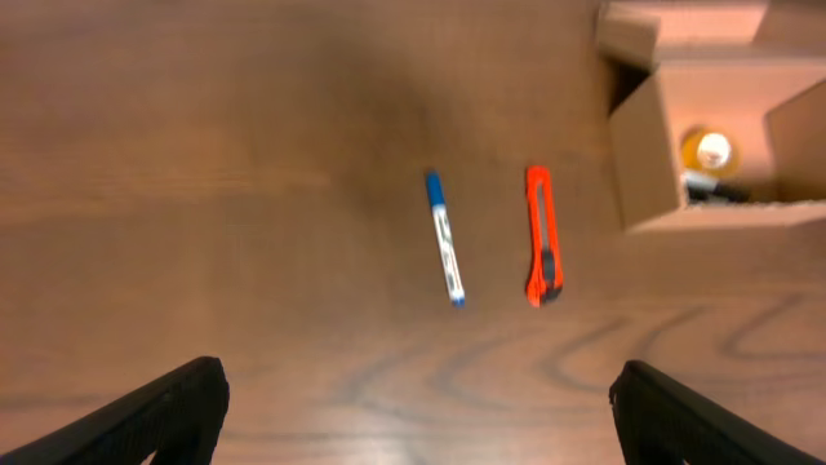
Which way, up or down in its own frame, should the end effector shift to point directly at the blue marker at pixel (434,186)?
down
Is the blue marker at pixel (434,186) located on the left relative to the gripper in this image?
Nope
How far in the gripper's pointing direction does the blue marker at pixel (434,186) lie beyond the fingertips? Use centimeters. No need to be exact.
35
